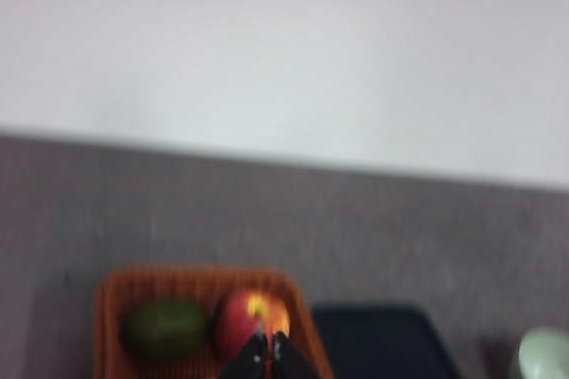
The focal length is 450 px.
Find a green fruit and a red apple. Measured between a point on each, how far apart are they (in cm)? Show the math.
Green fruit: pixel (165, 330), depth ≈ 40.8 cm
Red apple: pixel (252, 310), depth ≈ 43.3 cm
Offset across the image ≈ 7.8 cm
Depth offset = 43.3 − 40.8 = 2.5 cm
Total distance = √(offset across the image² + depth offset²) = √(7.8² + 2.5²) = 8.2 cm
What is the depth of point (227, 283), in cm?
46.8
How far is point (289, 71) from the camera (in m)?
0.700
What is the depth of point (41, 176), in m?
0.620
